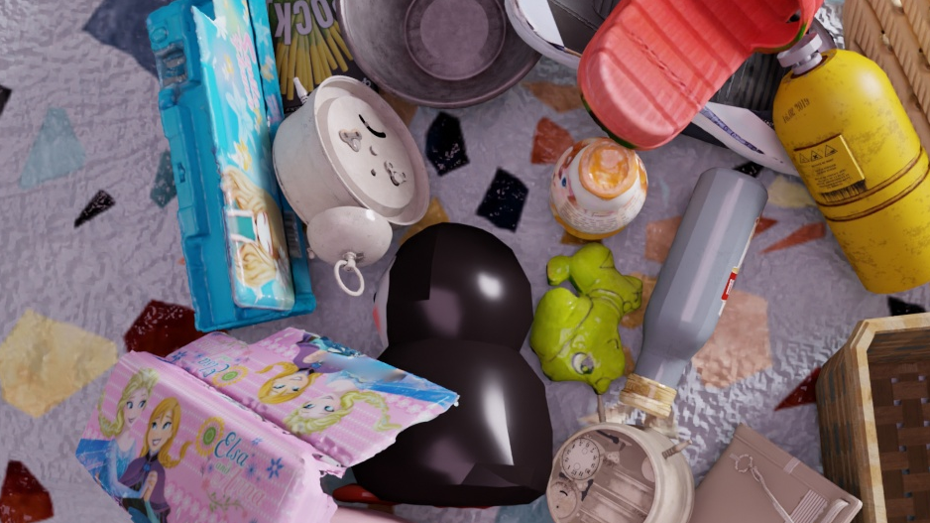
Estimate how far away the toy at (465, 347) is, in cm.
58.1
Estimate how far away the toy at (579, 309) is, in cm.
62.6
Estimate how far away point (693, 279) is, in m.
0.58
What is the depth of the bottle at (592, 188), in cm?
58.7
